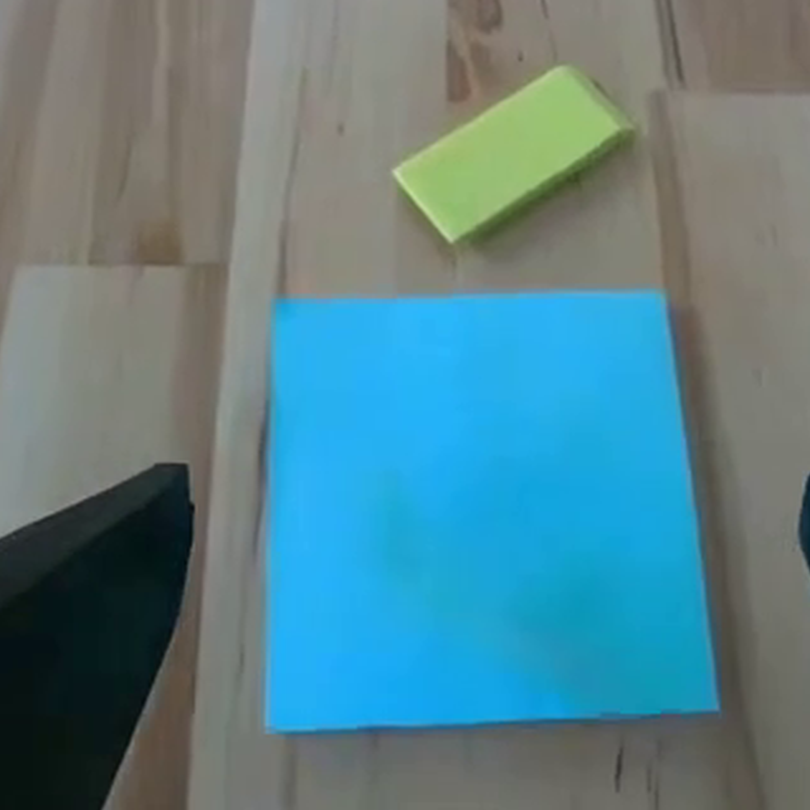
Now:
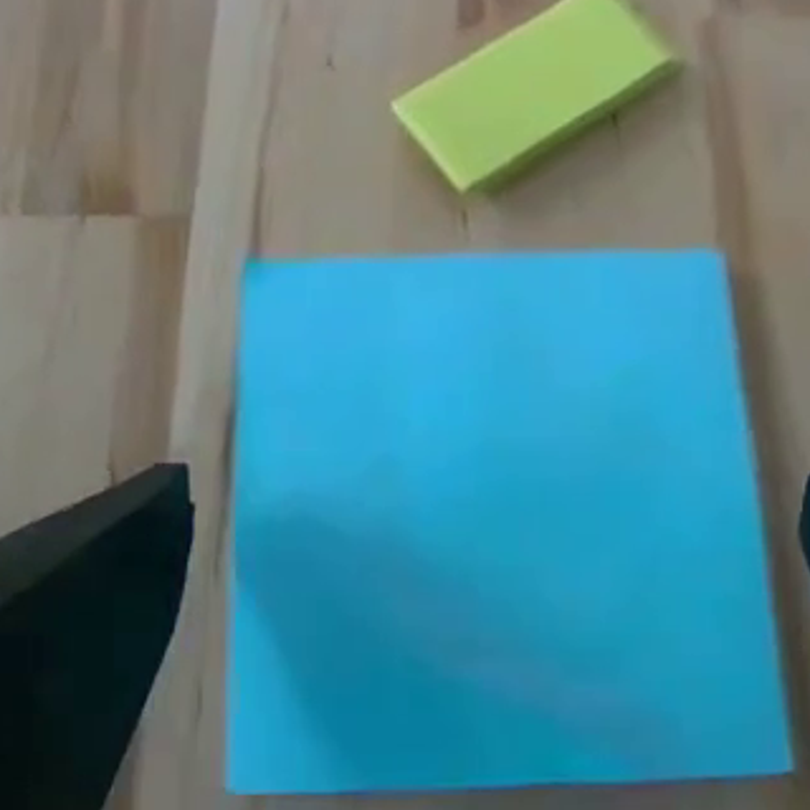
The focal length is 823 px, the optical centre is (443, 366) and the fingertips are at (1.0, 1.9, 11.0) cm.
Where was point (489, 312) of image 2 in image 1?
[473, 343]
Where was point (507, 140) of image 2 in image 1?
[487, 200]
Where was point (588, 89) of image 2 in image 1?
[554, 157]
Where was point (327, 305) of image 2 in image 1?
[342, 337]
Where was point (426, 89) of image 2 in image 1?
[420, 159]
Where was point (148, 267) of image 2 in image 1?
[194, 307]
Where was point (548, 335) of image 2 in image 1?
[521, 361]
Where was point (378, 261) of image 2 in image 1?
[381, 301]
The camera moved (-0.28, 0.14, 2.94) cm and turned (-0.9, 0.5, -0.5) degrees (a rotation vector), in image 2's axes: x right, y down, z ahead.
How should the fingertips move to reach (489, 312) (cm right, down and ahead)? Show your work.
Match in image 1: (473, 343)
Lens distortion: small
Corrected for the turn = (473, 343) rotated by (0.9, -0.5, 0.5) degrees = (466, 330)
Disparity in x = 466 - 489 = -23 px
Pixels from centre = 466 - 443 = 23 px
Depth = (focal length * move right - pixels from centre * move ahead) / disparity = (823 * (-0.28) - 23 * 2.94) / (-23) = (-230.44 - 67.62) / (-23) = -298.06 / (-23) = 13.0 cm
Right of the camera = (x - centre x) * depth / focal length = (489 - 443) * 13.0 / 823 = 0.7 cm
Down from the camera = (y - centre y) * depth / focal length = (312 - 366) * 13.0 / 823 = -0.9 cm
Offset = (right, down, depth) - fingertips = (0.7, -0.9, 13.0) - (1.0, 1.9, 11.0) = (-0.3, -2.8, 2.0) cm
Between the fingers? no
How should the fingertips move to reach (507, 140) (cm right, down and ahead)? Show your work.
Match in image 1: (487, 200)
Lens distortion: small
Corrected for the turn = (487, 200) rotated by (0.9, -0.5, 0.5) degrees = (481, 187)
Disparity in y = 187 - 140 = 47 px
Pixels from centre = 187 - 366 = -179 px
Depth = (focal length * move down - pixels from centre * move ahead) / disparity = (823 * 0.14 - (-179) * 2.94) / 47 = (115.22 - (-526.26)) / 47 = 641.48 / 47 = 13.6 cm
Right of the camera = (x - centre x) * depth / focal length = (507 - 443) * 13.6 / 823 = 1.1 cm
Down from the camera = (y - centre y) * depth / focal length = (140 - 366) * 13.6 / 823 = -3.7 cm
Offset = (right, down, depth) - fingertips = (1.1, -3.7, 13.6) - (1.0, 1.9, 11.0) = (0.1, -5.6, 2.6) cm
Between the fingers? no
